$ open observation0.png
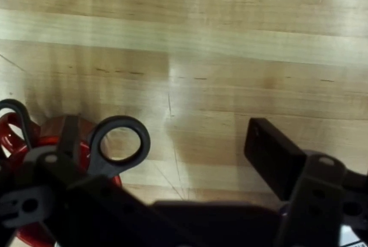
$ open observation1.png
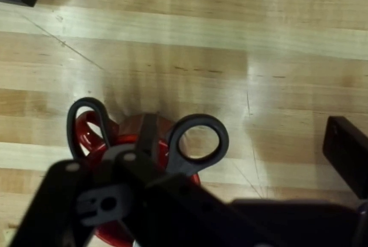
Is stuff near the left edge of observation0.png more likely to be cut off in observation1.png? no
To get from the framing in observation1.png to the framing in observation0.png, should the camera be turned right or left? right
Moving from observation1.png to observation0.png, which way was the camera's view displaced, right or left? right
